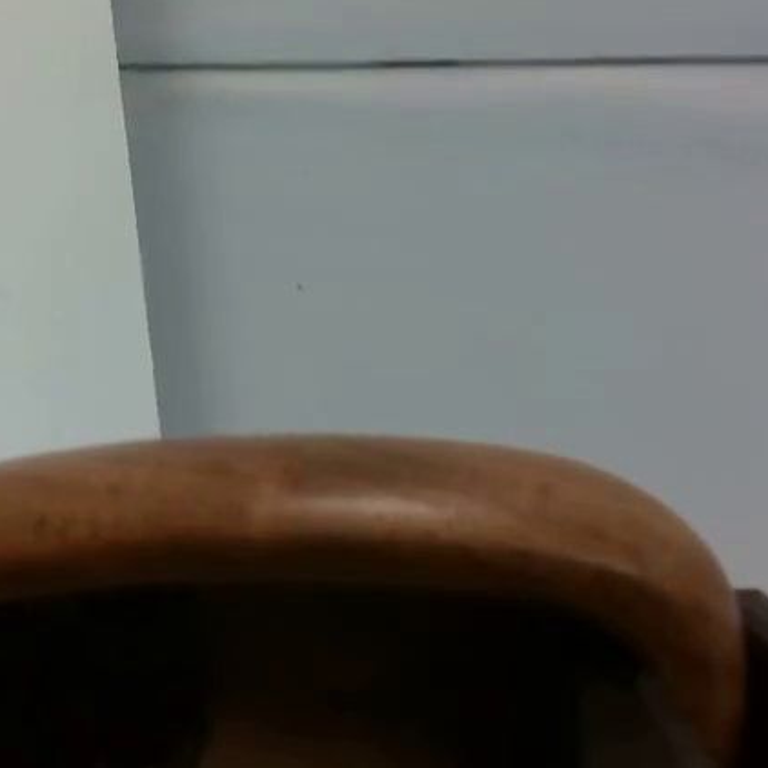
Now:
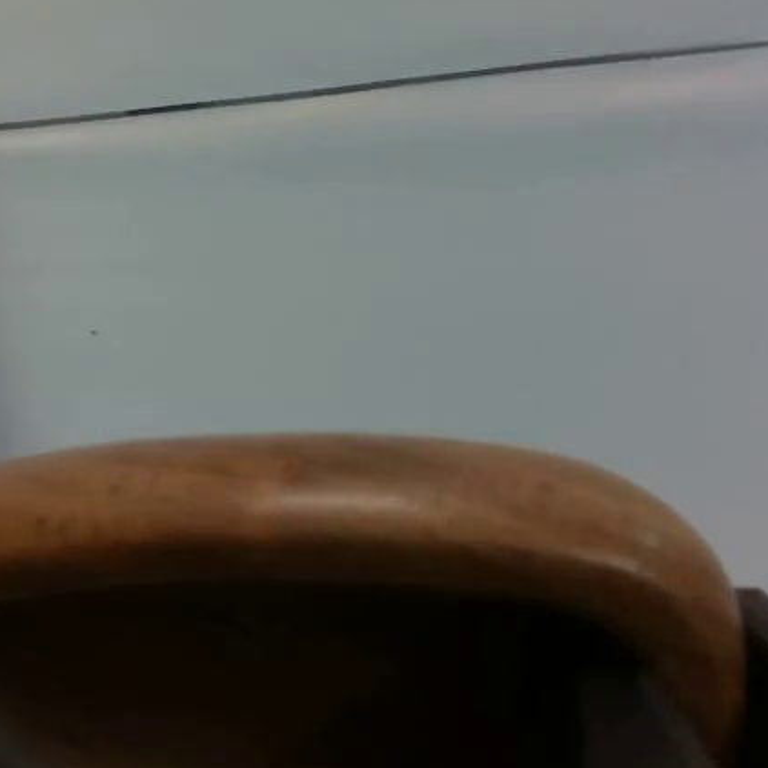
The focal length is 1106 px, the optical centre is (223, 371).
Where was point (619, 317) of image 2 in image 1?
out of view
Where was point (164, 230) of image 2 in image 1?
[395, 198]
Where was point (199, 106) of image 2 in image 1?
[456, 68]
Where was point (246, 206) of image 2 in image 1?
[490, 183]
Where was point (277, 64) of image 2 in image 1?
[553, 31]
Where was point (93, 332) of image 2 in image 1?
[302, 294]
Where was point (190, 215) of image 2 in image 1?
[426, 185]
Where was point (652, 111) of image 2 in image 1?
out of view
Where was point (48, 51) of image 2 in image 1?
out of view
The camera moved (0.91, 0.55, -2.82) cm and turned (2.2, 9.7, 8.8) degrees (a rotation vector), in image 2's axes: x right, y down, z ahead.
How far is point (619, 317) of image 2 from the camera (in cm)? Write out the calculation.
In image 1: out of view, so can't triangulate
Depth ≈ 48.7 cm
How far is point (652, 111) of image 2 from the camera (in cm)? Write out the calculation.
In image 1: out of view, so can't triangulate
Depth ≈ 45.2 cm
